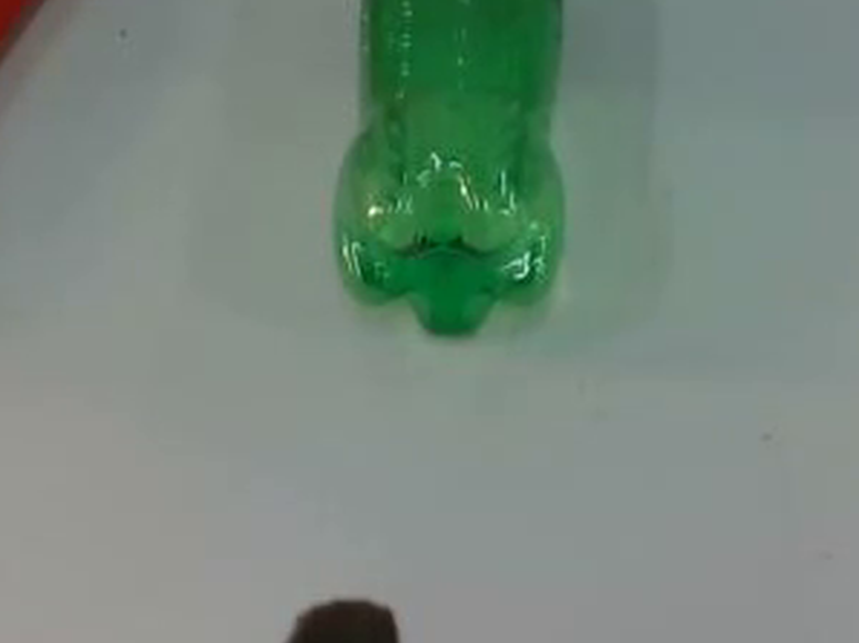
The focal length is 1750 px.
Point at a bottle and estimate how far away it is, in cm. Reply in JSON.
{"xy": [454, 191], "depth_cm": 45.0}
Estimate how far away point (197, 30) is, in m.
0.563
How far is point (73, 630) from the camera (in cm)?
42.7
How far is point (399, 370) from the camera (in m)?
0.476
